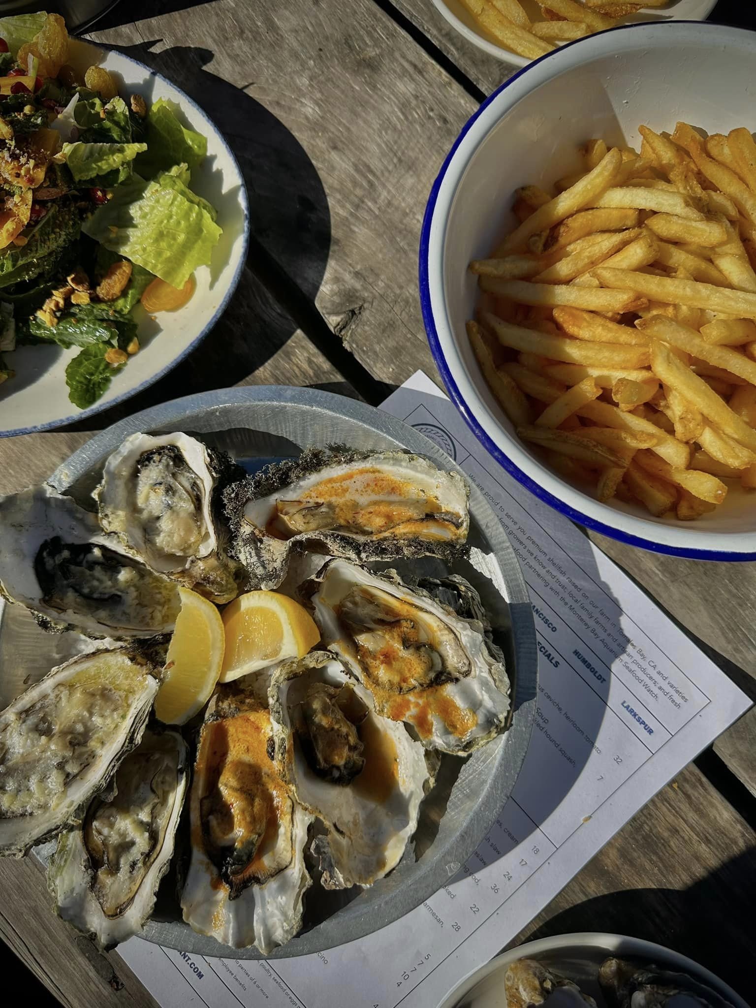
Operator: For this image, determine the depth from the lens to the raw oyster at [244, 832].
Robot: Roughly 36.0 centimeters.
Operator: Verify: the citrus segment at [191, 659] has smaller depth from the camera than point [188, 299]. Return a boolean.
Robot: True
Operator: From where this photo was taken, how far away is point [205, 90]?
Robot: Roughly 42.5 centimeters.
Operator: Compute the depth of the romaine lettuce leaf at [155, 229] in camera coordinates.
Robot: Roughly 38.3 centimeters.
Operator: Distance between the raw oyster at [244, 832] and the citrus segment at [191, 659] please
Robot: Roughly 8.0 centimeters.
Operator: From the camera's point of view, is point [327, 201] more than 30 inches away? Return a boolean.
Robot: False
